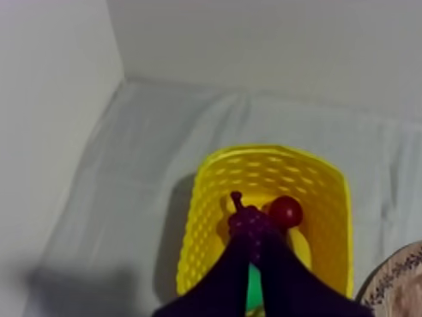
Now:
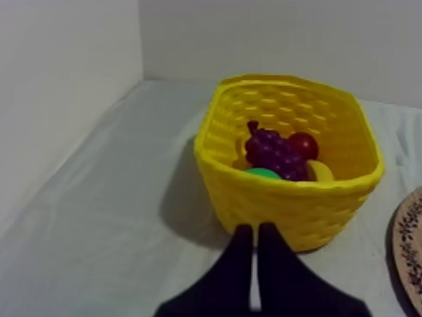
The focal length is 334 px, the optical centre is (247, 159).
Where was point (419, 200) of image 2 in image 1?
[392, 271]
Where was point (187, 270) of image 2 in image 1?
out of view
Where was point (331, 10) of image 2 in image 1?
[338, 20]
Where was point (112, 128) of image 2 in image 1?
[96, 165]
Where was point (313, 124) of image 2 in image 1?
[300, 184]
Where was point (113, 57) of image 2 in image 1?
[85, 81]
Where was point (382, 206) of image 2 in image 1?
[356, 275]
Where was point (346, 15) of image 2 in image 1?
[356, 27]
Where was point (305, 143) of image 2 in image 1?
[289, 212]
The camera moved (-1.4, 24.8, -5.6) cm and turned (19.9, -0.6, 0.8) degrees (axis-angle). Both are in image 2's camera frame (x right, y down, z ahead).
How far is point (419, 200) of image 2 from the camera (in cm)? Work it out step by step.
Match in image 1: (392, 271)
Lens distortion: too large to triangulate
Depth ≈ 41.7 cm
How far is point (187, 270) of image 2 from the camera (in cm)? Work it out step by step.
Match in image 1: out of view, so can't triangulate
Depth ≈ 32.9 cm
